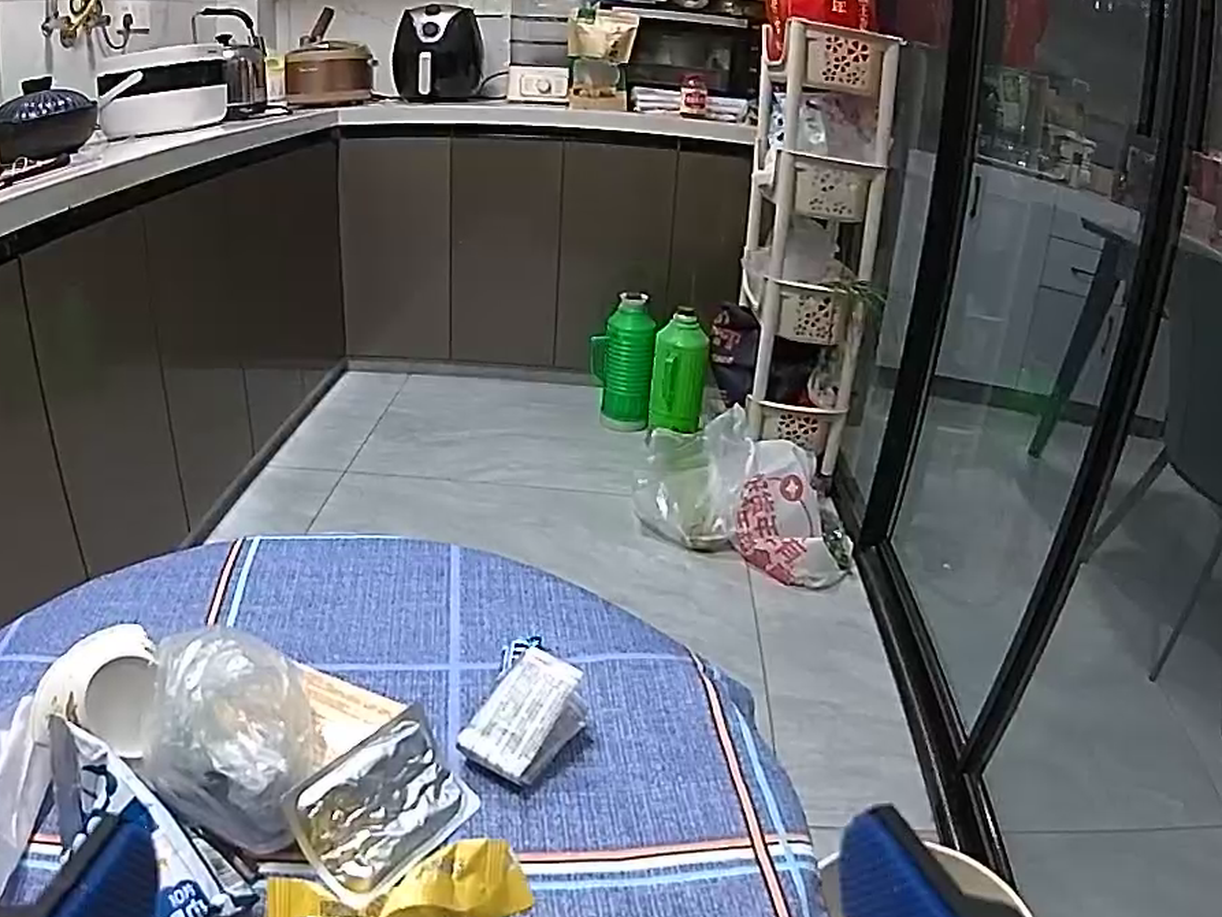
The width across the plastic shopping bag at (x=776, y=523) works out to 0.6 feet.
